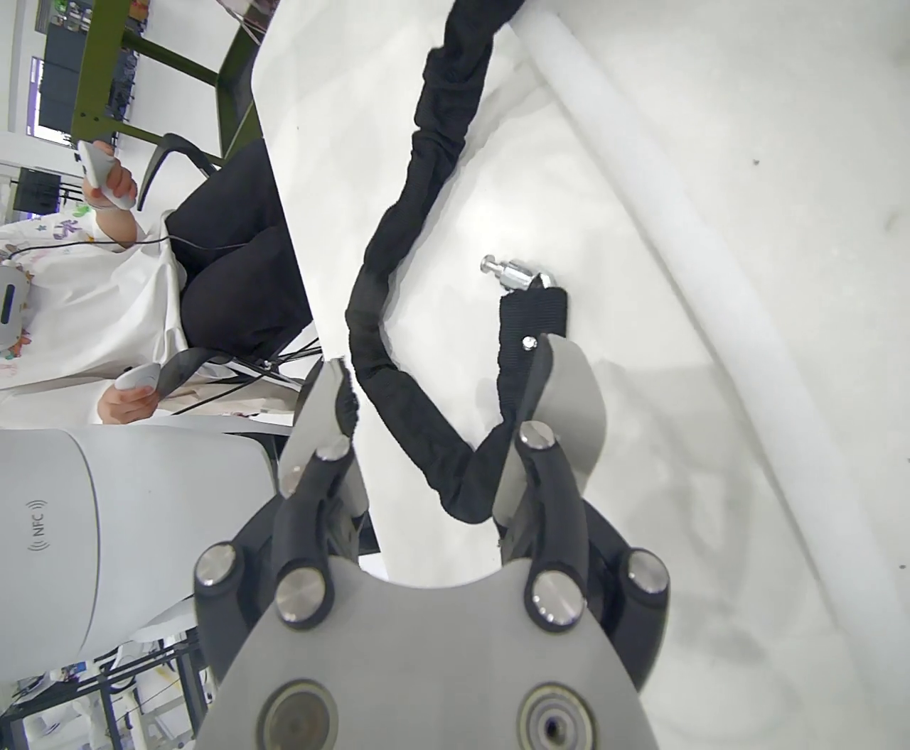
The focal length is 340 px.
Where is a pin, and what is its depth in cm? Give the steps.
Pixel: (509, 275)
Opposite edges: (480, 268), (553, 286)
Apparent size = √((553 − 480)² + (286 − 268)²) = 75 px
Actual size ≈ 4.3 cm
Depth = focal length × actual size / apparent size = 340 × 4.3 / 75 = 19.5 cm
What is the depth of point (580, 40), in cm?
12.5
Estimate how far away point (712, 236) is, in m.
0.10
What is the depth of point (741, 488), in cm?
12.7
